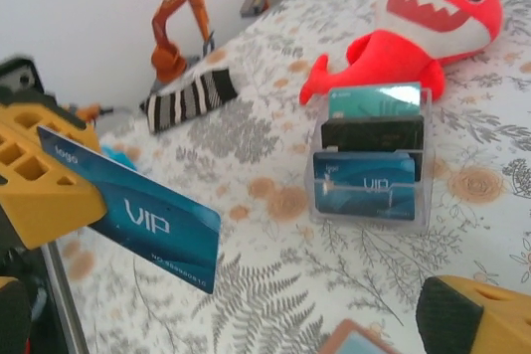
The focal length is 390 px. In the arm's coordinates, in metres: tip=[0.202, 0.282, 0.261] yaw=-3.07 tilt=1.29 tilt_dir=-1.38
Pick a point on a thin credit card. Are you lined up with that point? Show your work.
Thin credit card: pixel (398, 99)
Spot straight below the gripper: below the image
Offset right in the image ≈ 0.102 m
Offset up in the image ≈ 0.257 m
Image right, in the arm's axes = (cos(yaw), sin(yaw)) = (cos(-3.07), sin(-3.07)) = (-0.997, -0.072)
Image up, in the arm's axes = (-sin(yaw), cos(yaw)) = (0.072, -0.997)
Move = offset right × image right + offset up × image up = 0.102 × (-0.997, -0.072) + 0.257 × (0.072, -0.997) = (-0.083, -0.264) m
Target = tip + move = (0.202, 0.282) + (-0.083, -0.264) = (0.119, 0.018) m
Length of the move = √((-0.083)² + (-0.264)²) = 0.277 m
Lined up (within 0.02 m)? 0.277 ≥ 0.02, so no
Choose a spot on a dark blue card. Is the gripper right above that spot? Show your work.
Dark blue card: pixel (155, 222)
Spot straight below the gripper: below the image
Offset right in the image ≈ -0.039 m
Offset up in the image ≈ 0.048 m
Image right, in the arm's axes = (cos(yaw), sin(yaw)) = (cos(-3.07), sin(-3.07)) = (-0.997, -0.072)
Image up, in the arm's axes = (-sin(yaw), cos(yaw)) = (0.072, -0.997)
Move = offset right × image right + offset up × image up = -0.039 × (-0.997, -0.072) + 0.048 × (0.072, -0.997) = (0.042, -0.045) m
Target = tip + move = (0.202, 0.282) + (0.042, -0.045) = (0.244, 0.237) m
Length of the move = √(0.042² + (-0.045)²) = 0.062 m
Lined up (within 0.02 m)? 0.062 ≥ 0.02, so no
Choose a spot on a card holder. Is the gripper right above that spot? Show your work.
Card holder: pixel (383, 184)
Spot straight below the gripper: below the image
Offset right in the image ≈ 0.064 m
Offset up in the image ≈ 0.188 m
Image right, in the arm's axes = (cos(yaw), sin(yaw)) = (cos(-3.07), sin(-3.07)) = (-0.997, -0.072)
Image up, in the arm's axes = (-sin(yaw), cos(yaw)) = (0.072, -0.997)
Move = offset right × image right + offset up × image up = 0.064 × (-0.997, -0.072) + 0.188 × (0.072, -0.997) = (-0.050, -0.192) m
Target = tip + move = (0.202, 0.282) + (-0.050, -0.192) = (0.152, 0.090) m
Length of the move = √((-0.050)² + (-0.192)²) = 0.198 m
Lined up (within 0.02 m)? 0.198 ≥ 0.02, so no
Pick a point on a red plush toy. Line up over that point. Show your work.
Red plush toy: pixel (438, 16)
Spot straight below the gripper: below the image
Offset right in the image ≈ 0.171 m
Offset up in the image ≈ 0.345 m
Image right, in the arm's axes = (cos(yaw), sin(yaw)) = (cos(-3.07), sin(-3.07)) = (-0.997, -0.072)
Image up, in the arm's axes = (-sin(yaw), cos(yaw)) = (0.072, -0.997)
Move = offset right × image right + offset up × image up = 0.171 × (-0.997, -0.072) + 0.345 × (0.072, -0.997) = (-0.146, -0.356) m
Target = tip + move = (0.202, 0.282) + (-0.146, -0.356) = (0.056, -0.074) m
Length of the move = √((-0.146)² + (-0.356)²) = 0.385 m
Lined up to begin with (within 0.02 m)? 0.385 ≥ 0.02, so no
